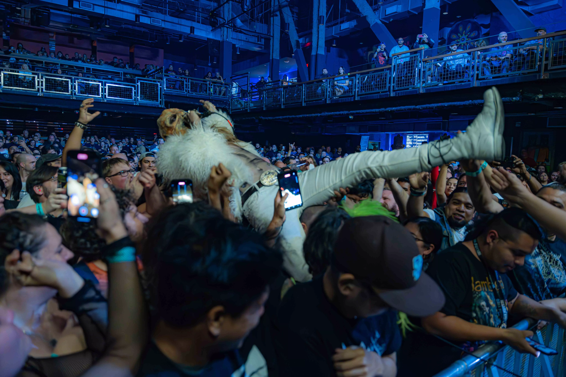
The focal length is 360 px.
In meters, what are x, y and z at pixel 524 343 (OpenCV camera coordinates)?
(1.03, 0.66, 1.54)

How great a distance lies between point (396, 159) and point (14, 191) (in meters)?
3.96

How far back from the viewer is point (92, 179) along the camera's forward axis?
111 cm

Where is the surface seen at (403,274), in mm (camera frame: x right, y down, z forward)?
(371, 264, 1111)

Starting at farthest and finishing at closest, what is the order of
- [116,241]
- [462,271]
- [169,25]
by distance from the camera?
[169,25] > [462,271] > [116,241]

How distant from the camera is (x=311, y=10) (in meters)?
22.4

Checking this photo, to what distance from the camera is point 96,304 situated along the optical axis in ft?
3.82

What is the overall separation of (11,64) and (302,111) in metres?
10.9

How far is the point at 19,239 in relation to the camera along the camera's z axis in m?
1.03

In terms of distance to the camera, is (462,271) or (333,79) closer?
(462,271)

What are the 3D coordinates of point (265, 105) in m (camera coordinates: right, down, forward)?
(-0.73, -3.48, 15.16)

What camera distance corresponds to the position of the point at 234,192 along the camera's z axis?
7.61 ft

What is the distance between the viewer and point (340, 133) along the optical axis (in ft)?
52.2

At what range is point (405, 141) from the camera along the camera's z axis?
1387 cm

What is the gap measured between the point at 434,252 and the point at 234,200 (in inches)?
51.1

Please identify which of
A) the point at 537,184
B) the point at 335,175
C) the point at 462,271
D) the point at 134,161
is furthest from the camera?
the point at 134,161

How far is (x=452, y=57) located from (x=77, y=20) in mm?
20976

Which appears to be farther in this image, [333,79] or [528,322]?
[333,79]

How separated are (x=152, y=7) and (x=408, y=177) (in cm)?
2246

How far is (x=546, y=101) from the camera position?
807 cm

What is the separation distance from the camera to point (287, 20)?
22281 millimetres

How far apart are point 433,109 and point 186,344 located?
11117mm
